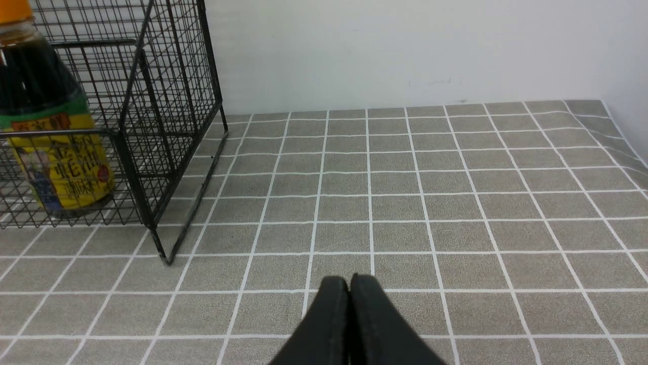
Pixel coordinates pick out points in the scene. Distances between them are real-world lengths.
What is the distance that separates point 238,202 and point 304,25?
0.756 feet

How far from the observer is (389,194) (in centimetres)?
43.1

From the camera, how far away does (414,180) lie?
0.45 m

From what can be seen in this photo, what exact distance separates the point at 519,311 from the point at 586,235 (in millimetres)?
108

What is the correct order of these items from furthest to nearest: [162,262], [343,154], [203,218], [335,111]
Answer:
[335,111]
[343,154]
[203,218]
[162,262]

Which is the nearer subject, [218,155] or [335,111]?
[218,155]

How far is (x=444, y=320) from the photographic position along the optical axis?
1.002ft

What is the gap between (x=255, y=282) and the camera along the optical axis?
0.34 m

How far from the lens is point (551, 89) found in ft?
1.88

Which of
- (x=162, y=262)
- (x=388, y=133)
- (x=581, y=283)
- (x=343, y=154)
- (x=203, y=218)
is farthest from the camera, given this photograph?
(x=388, y=133)

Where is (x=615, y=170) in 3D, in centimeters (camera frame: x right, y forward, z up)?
(27.2, 44.5, 2.0)

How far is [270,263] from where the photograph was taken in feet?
1.19

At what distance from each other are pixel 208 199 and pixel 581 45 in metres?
0.46

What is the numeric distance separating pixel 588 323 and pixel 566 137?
0.874ft

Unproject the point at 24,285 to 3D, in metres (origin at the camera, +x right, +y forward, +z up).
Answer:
(-0.238, 0.355, -0.073)

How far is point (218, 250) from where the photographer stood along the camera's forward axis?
377mm

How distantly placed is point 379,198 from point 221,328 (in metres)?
0.19

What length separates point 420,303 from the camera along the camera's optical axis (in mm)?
319

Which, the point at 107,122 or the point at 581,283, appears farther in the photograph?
the point at 107,122

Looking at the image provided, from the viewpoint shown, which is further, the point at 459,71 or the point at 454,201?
the point at 459,71

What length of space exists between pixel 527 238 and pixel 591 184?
110 mm

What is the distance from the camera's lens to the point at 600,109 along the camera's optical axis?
21.92 inches

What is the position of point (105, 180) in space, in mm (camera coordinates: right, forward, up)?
(-199, 403, 9)
